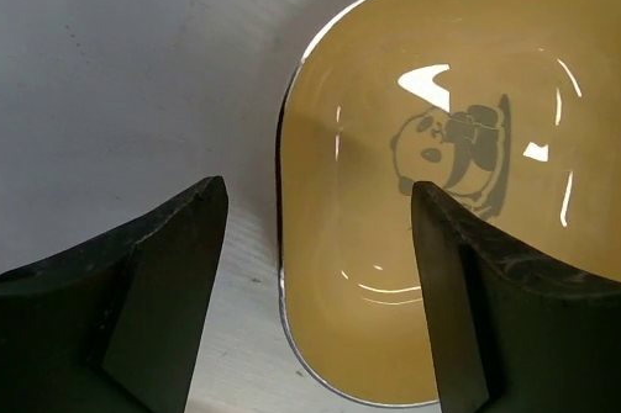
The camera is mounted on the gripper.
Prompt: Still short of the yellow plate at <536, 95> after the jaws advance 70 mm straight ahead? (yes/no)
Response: No.

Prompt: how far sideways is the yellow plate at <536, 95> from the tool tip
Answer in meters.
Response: Probably 0.083 m right.

